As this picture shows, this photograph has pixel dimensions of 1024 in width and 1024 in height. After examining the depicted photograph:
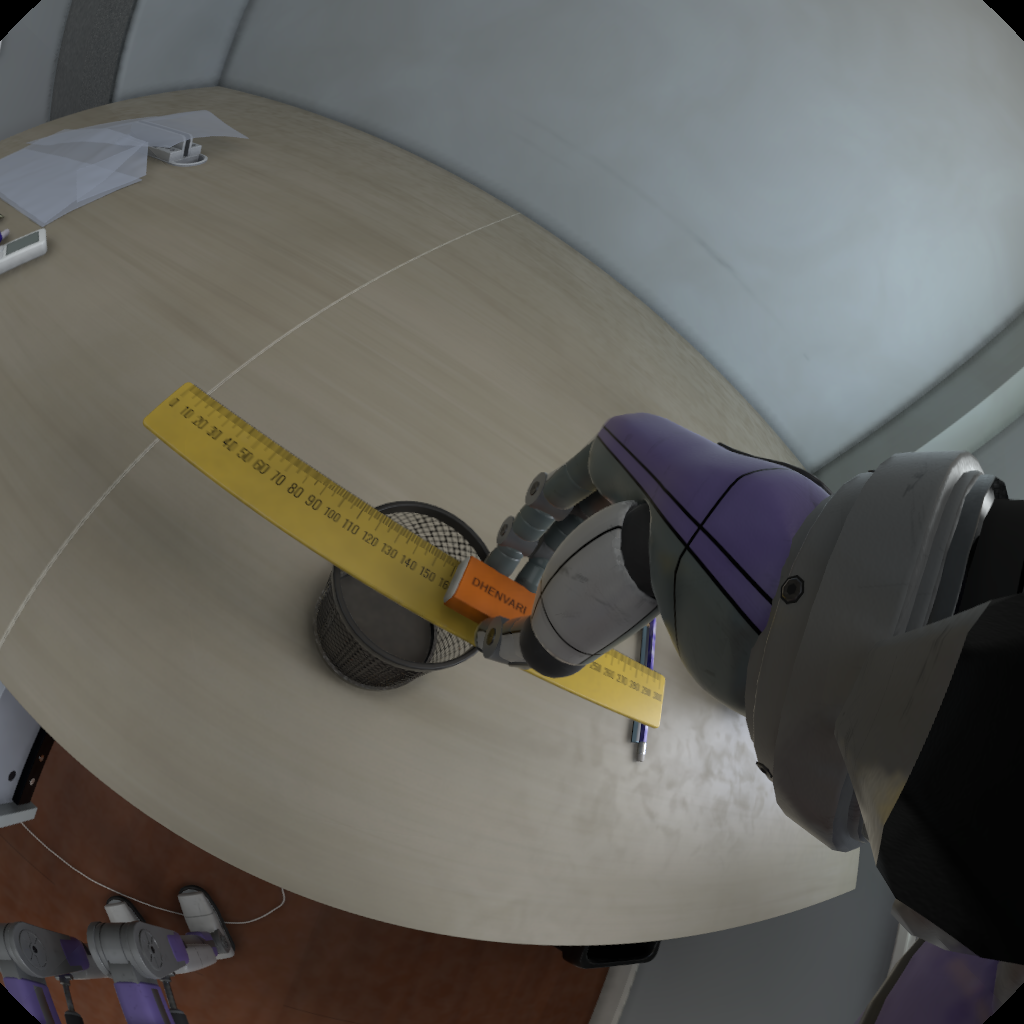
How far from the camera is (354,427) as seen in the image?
322mm

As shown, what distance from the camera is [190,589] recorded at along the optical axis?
0.200 meters

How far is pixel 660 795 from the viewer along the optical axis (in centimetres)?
29.7

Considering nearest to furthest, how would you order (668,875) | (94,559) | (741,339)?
(94,559) → (668,875) → (741,339)

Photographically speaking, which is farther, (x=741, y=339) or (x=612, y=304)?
(x=741, y=339)

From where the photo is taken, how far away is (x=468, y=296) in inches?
20.31

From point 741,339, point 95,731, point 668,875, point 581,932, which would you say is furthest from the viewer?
point 741,339

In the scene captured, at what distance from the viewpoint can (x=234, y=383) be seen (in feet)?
0.909

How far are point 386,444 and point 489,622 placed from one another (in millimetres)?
216

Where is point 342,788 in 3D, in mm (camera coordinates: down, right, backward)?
(161, -99, -194)

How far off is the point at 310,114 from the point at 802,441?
1.758 metres

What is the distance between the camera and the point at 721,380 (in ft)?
3.262

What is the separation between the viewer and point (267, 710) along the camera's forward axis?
0.194m

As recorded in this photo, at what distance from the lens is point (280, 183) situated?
447 mm

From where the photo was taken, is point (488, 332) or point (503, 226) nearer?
point (488, 332)

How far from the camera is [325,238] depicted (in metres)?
0.428

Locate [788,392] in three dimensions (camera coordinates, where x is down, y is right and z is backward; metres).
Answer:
(-0.345, 0.797, -0.994)

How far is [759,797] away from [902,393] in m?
1.210

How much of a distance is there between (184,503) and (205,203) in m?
0.472

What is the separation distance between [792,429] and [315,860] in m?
1.402

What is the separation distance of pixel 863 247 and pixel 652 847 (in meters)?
1.259

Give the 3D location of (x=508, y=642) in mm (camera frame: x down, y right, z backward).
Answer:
(44, -1, -137)

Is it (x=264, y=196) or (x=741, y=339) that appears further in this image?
(x=741, y=339)
